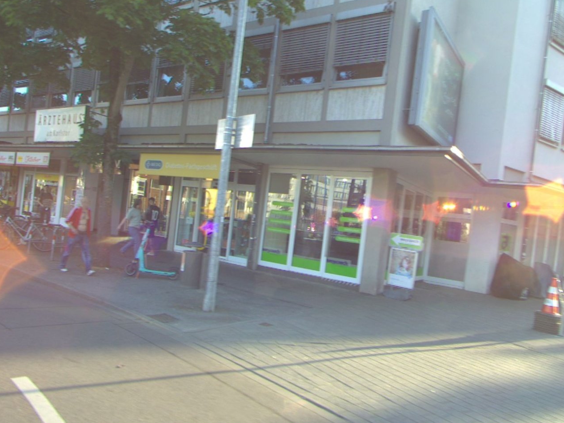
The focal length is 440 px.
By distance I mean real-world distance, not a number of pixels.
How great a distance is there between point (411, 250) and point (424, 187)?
145 inches

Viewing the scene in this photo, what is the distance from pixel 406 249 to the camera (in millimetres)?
10764

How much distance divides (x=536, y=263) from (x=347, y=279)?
7.76 m

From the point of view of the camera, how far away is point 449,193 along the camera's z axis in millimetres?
14454

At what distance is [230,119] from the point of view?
283 inches

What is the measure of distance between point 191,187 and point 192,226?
1554 millimetres

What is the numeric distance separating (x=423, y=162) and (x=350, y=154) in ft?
5.05

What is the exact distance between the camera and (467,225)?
46.7 ft

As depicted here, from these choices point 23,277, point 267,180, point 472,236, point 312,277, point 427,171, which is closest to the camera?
point 23,277

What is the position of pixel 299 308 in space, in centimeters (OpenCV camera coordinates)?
(33, 181, 848)

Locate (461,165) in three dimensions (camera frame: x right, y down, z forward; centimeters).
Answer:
(382, -94, 953)

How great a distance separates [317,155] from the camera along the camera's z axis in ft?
33.5

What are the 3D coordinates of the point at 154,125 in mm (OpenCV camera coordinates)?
(-4622, -2981, 15863)

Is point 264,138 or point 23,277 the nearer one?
point 23,277

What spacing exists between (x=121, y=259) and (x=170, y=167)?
292 cm

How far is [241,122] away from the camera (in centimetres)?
727

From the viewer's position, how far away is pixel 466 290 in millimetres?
13733

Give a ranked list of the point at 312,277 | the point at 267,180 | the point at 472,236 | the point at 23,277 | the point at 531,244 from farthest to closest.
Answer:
1. the point at 531,244
2. the point at 472,236
3. the point at 267,180
4. the point at 312,277
5. the point at 23,277

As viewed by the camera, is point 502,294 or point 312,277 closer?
point 312,277

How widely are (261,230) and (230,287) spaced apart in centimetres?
337

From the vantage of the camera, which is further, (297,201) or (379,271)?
(297,201)

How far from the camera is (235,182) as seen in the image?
13433mm

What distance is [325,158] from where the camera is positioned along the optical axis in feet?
34.2
